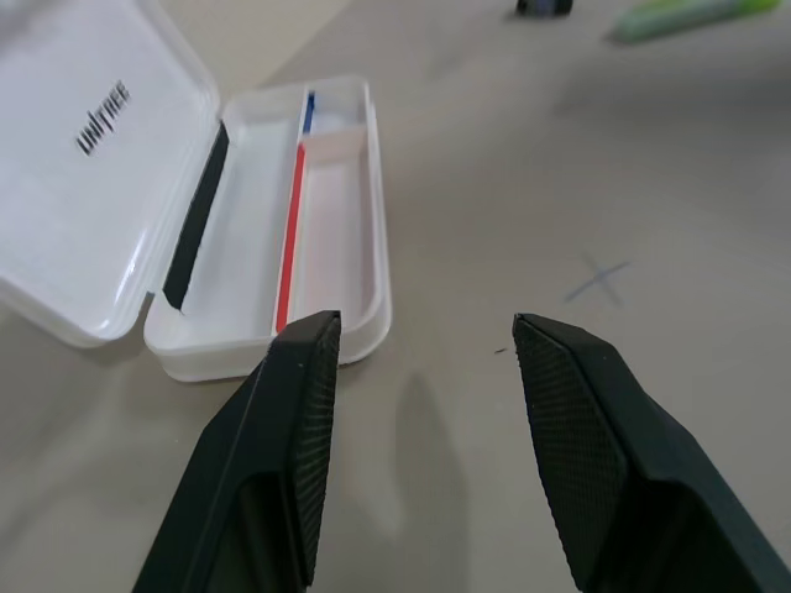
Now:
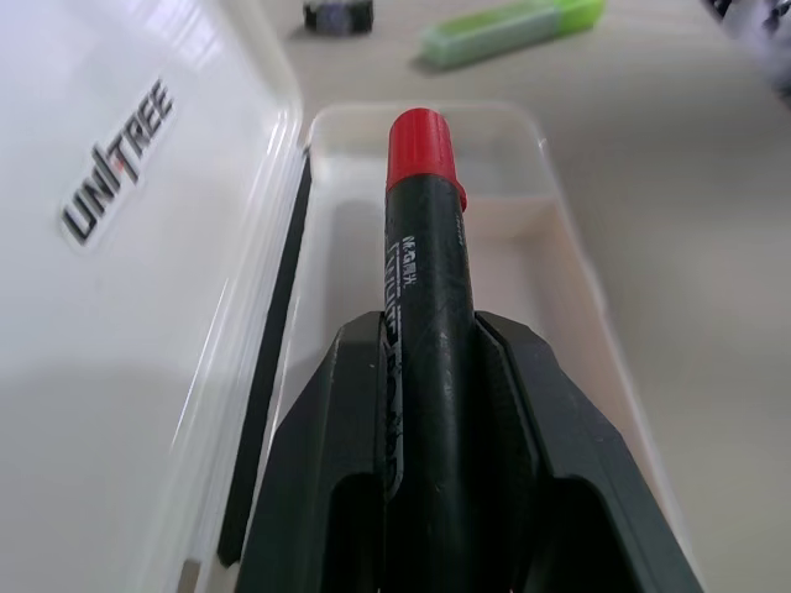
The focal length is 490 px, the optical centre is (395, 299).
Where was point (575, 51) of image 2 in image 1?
[753, 28]
